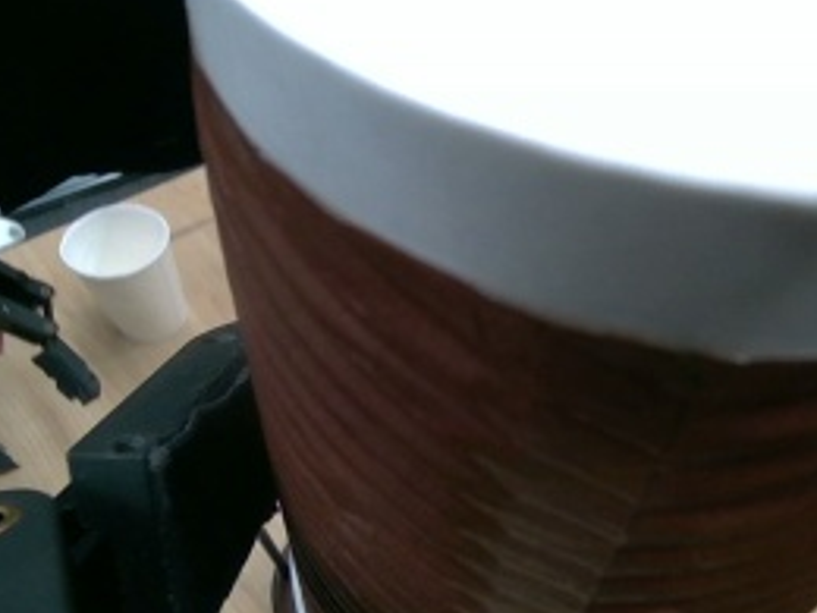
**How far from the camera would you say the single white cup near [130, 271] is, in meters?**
0.474m

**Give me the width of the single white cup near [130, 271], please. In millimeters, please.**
69mm

